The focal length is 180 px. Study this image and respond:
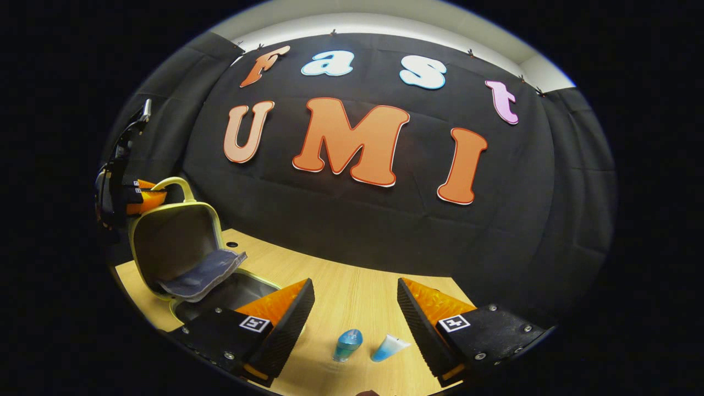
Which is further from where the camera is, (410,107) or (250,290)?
(410,107)

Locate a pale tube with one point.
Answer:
[388, 348]

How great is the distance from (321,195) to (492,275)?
87.4 centimetres

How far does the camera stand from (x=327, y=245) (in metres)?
0.662

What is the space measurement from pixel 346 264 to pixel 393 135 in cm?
57.4

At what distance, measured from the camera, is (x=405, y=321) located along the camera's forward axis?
0.378 meters

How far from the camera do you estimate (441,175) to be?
53.8 cm

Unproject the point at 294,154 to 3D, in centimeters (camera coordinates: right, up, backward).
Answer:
(-21.8, 20.0, -58.4)

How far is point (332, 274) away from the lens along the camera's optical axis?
592 millimetres

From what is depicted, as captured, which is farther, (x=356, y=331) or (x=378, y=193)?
(x=378, y=193)

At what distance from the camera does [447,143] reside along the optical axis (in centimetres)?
51.1

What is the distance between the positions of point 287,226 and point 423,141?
0.612m

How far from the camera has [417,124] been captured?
0.511m

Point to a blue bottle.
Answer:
(348, 344)

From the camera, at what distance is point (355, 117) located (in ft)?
1.739

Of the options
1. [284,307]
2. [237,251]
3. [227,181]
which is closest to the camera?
[284,307]

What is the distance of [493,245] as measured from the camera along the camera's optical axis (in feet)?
1.838

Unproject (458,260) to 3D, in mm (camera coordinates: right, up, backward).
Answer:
(420, -263, -603)

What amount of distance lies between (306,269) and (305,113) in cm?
64.4
